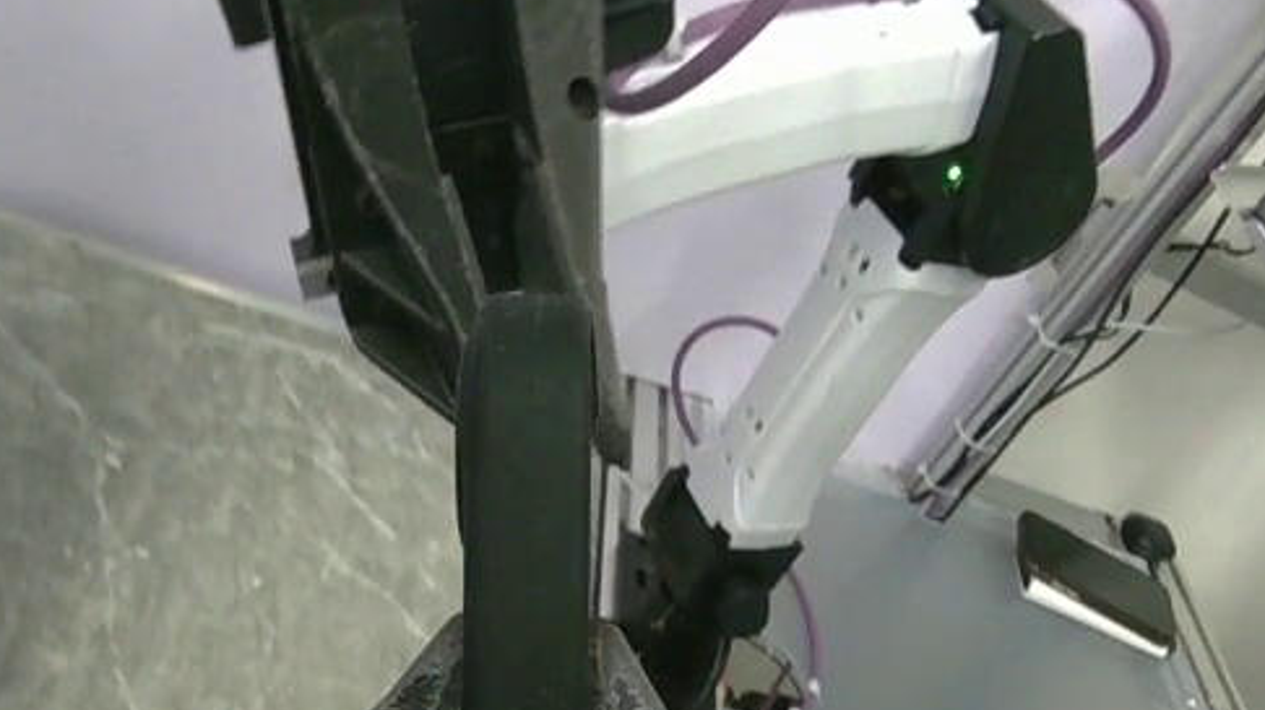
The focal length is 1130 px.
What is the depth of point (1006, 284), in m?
0.878
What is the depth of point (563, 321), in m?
0.119
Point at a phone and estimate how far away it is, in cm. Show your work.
Position in the image: (1081, 583)
Endpoints: (1018, 549), (1174, 627)
Apparent size = √((1174 − 1018)² + (627 − 549)²) = 174 px
Real size ≈ 15.6 cm
Distance from the camera = focal length × real size ÷ apparent size = 1130 × 15.6 ÷ 174 = 101.3 cm
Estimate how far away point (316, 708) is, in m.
0.627
